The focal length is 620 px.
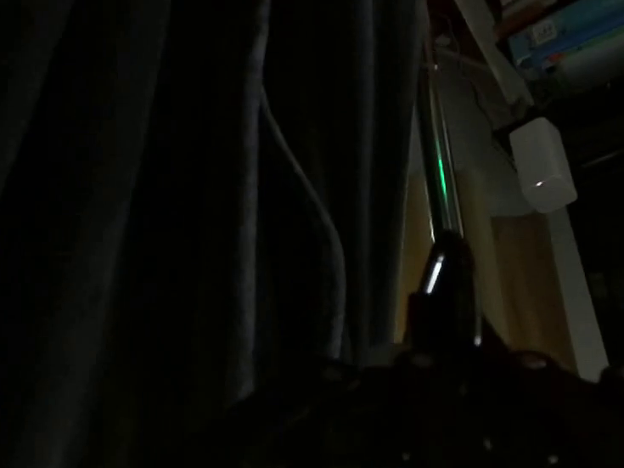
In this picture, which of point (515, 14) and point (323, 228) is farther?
point (515, 14)

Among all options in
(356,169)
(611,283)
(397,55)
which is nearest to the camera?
(356,169)

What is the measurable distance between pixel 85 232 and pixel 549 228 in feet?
4.72

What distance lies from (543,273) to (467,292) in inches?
54.46

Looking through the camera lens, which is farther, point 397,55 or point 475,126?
point 475,126

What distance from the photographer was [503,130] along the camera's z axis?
1.52 metres

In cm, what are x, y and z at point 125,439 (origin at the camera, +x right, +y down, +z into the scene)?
(-7.9, 8.7, 26.1)

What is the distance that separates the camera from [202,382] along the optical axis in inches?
10.61

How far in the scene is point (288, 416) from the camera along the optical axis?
105 mm

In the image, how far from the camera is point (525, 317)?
1321 millimetres

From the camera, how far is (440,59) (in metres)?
1.69

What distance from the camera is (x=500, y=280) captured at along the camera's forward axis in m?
1.31

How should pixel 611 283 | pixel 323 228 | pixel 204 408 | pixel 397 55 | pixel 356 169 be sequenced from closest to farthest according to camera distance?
pixel 204 408 → pixel 323 228 → pixel 356 169 → pixel 397 55 → pixel 611 283

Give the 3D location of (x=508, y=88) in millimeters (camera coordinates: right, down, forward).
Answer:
(495, -365, 1582)

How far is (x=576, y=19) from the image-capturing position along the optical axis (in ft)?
4.75

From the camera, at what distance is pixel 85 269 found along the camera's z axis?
25.3 cm

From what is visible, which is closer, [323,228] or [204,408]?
[204,408]

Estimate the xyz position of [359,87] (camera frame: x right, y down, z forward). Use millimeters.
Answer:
(37, -113, 489)

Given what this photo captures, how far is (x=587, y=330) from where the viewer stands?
140.0 cm

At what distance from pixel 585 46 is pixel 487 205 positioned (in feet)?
1.42

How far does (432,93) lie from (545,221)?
3.623 ft

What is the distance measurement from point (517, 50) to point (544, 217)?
412 mm

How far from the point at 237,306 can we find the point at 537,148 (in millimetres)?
1307
